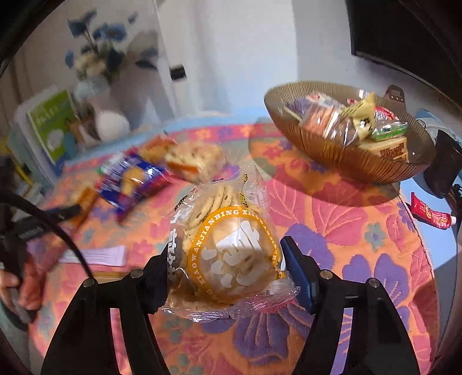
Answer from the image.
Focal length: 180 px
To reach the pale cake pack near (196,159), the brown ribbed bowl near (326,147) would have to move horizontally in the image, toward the left.
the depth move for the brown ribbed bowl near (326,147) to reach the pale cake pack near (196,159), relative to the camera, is farther
